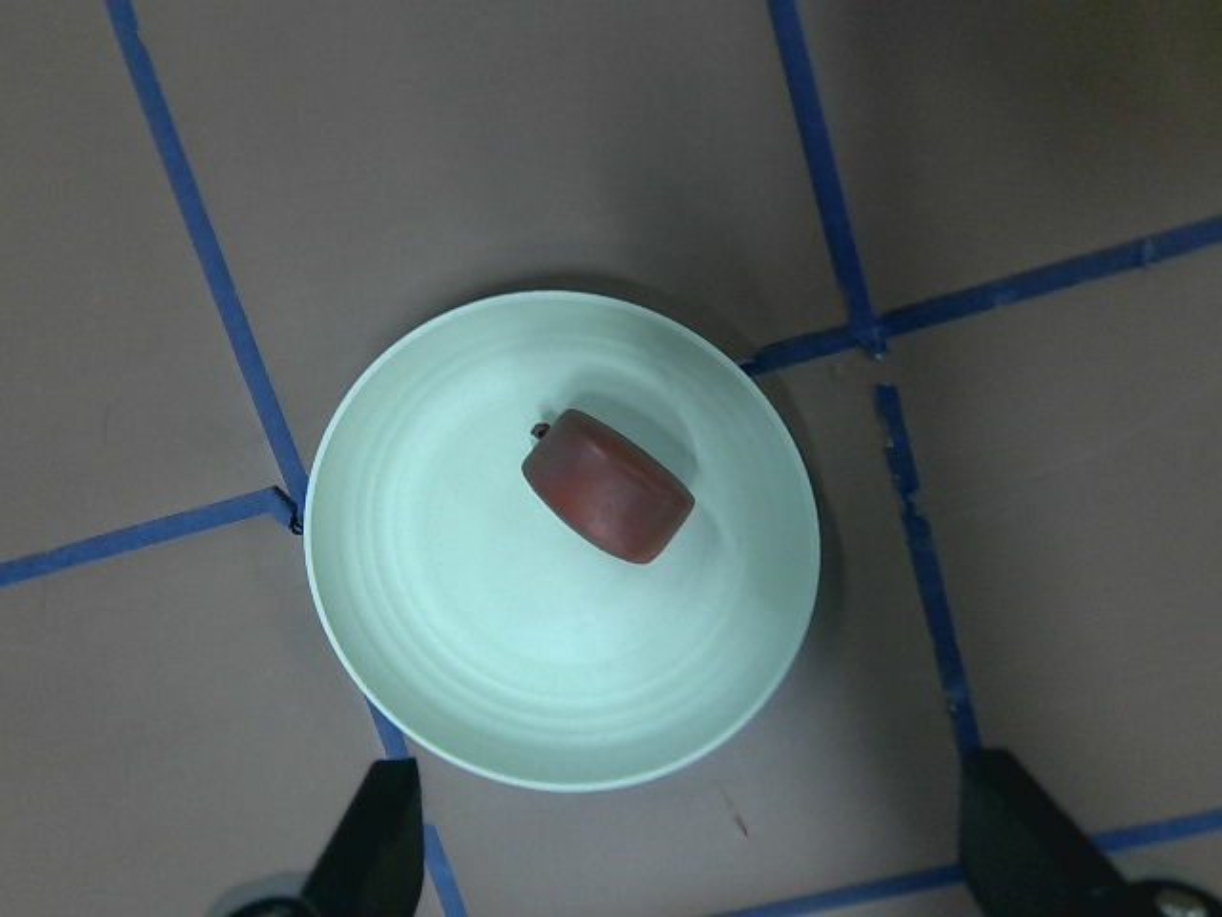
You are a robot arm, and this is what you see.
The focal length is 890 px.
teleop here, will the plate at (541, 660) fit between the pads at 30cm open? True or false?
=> True.
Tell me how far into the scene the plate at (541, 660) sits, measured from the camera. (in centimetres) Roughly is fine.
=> 38
